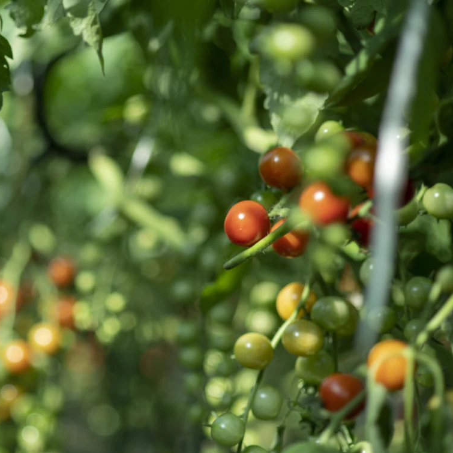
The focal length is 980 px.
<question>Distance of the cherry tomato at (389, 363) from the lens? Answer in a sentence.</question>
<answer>Looking through the camera, the cherry tomato at (389, 363) is about 0.485 meters away.</answer>
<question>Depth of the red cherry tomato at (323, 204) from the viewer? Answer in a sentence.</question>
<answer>In camera coordinates, the red cherry tomato at (323, 204) has a depth of 0.513 meters.</answer>
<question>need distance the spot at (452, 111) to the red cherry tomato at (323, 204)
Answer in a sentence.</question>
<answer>The actual distance between the spot at (452, 111) and the red cherry tomato at (323, 204) is close to 0.111 meters.</answer>
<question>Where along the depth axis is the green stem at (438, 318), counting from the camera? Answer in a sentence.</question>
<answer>Relative to the camera, the green stem at (438, 318) sits at a depth of 0.486 meters.</answer>
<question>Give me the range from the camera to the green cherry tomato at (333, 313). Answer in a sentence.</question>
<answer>In this image, the depth of the green cherry tomato at (333, 313) is roughly 0.563 meters.</answer>
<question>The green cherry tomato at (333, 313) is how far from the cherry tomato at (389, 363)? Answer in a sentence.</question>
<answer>From the cherry tomato at (389, 363) to the green cherry tomato at (333, 313) it is 0.081 meters.</answer>
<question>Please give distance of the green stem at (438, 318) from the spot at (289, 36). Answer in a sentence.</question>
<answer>Between the green stem at (438, 318) and the spot at (289, 36), the distance is 0.178 meters.</answer>
